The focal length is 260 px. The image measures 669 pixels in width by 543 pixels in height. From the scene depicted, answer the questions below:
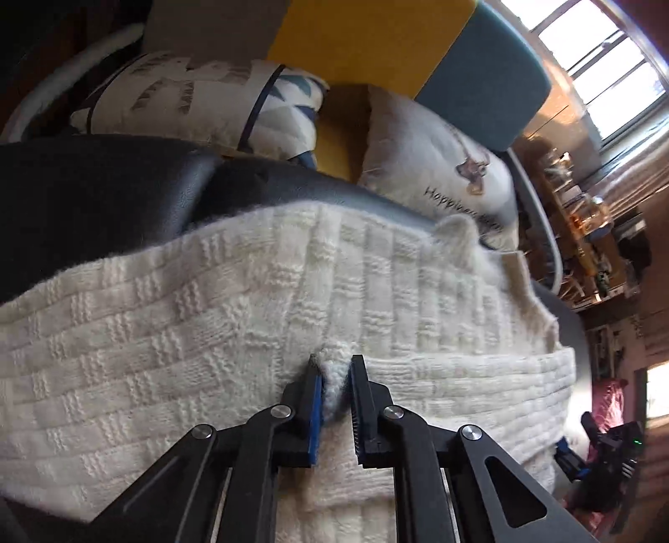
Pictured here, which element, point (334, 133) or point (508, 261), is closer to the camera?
point (508, 261)

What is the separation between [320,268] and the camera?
13.6 centimetres

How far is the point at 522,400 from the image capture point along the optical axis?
182mm

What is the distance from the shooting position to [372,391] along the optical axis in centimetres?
9.4

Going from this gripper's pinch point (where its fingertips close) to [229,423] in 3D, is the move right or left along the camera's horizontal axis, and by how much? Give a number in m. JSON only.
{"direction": "left", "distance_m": 0.044}

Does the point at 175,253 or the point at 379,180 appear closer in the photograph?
the point at 175,253

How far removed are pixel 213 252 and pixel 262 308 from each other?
36 millimetres

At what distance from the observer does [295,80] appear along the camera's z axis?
14.16 inches

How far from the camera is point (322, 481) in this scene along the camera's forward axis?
9.3 cm

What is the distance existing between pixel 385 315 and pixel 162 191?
0.161m

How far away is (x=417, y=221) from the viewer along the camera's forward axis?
19.7cm

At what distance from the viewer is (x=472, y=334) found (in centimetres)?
17.7

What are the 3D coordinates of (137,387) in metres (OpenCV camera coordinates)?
(-0.088, 0.043, 0.085)

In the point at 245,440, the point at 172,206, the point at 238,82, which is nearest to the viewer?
the point at 245,440

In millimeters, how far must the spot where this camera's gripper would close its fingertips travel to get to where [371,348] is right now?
22

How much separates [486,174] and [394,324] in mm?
589

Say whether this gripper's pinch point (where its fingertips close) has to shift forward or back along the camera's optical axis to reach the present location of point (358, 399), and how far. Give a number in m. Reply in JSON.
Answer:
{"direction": "back", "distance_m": 0.043}

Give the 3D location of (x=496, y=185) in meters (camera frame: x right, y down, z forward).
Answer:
(0.421, -0.275, 0.524)

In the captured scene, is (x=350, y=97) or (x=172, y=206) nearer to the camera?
(x=172, y=206)

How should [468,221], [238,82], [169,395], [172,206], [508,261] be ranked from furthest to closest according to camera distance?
1. [238,82]
2. [508,261]
3. [468,221]
4. [172,206]
5. [169,395]

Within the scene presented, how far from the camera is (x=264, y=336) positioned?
0.372 ft

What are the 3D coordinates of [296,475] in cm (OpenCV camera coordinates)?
(-1.6, 8.1, 9.3)

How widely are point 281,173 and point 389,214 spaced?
0.086 m

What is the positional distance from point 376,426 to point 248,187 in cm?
15.5

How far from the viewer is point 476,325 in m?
0.183

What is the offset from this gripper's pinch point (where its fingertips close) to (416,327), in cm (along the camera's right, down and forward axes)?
(5.2, -1.3, 2.4)

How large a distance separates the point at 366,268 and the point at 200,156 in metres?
0.145
